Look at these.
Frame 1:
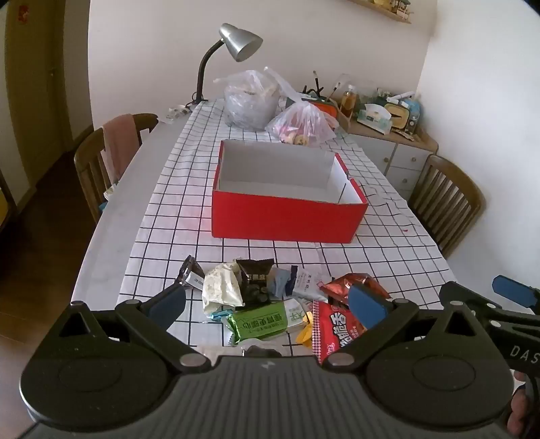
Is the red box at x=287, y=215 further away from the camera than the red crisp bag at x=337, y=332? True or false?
true
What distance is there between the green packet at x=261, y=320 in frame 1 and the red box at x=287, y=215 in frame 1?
0.184 meters
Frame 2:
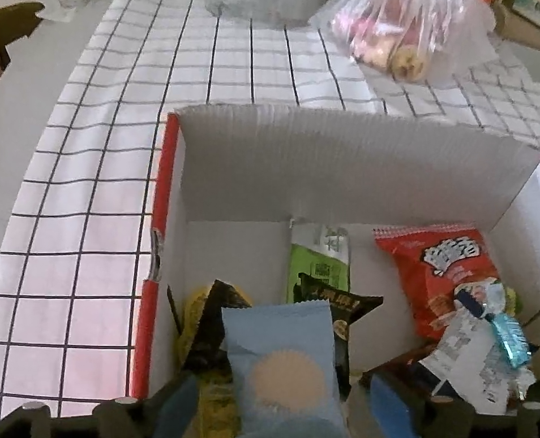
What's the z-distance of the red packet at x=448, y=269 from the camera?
0.288 meters
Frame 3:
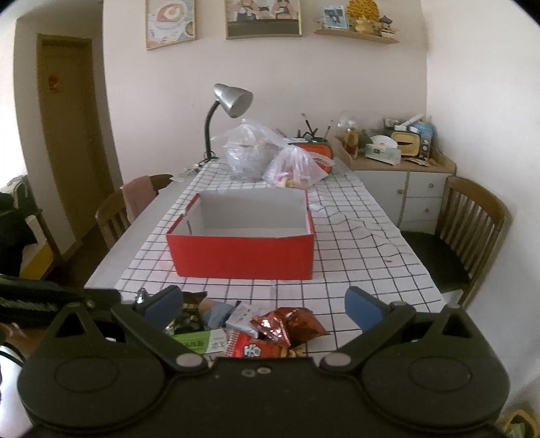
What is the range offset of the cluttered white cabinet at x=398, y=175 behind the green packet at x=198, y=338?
0.671 meters
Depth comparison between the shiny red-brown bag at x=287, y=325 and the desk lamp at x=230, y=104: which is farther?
the desk lamp
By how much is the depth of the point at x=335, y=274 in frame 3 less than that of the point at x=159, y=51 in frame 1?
0.421 meters
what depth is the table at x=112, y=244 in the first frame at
0.414 meters
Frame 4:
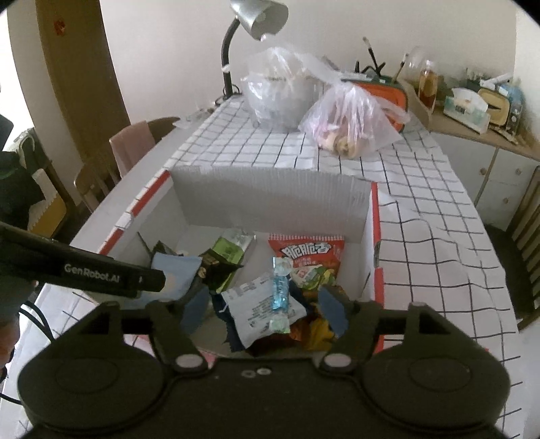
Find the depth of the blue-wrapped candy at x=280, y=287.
0.211 meters
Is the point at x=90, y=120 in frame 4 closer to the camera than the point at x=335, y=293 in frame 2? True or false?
false
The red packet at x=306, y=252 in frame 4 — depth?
0.302 meters
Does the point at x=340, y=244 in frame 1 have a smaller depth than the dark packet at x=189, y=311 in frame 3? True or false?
false
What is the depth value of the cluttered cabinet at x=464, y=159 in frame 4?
0.592 meters
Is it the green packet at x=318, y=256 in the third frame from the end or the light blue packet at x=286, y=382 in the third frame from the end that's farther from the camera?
the green packet
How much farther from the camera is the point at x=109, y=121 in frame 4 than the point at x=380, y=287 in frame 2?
1.689 meters
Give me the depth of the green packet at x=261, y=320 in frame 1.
0.335 meters
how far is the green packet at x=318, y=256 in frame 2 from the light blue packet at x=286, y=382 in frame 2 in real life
0.118 meters
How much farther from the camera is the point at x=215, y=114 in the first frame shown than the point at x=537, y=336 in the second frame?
0.692 meters
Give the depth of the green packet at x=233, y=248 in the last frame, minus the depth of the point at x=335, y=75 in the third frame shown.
-0.765 meters
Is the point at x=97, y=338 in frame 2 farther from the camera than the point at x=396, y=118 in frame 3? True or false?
false
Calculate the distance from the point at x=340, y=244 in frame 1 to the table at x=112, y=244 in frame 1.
0.452 meters
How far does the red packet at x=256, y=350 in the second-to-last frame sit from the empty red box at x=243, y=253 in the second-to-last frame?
0.188 meters
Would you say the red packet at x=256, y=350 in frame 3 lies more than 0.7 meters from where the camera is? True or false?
false
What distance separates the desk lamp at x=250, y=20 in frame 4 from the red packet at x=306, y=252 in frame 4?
0.617 meters
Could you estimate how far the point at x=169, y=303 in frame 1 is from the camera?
0.108 meters
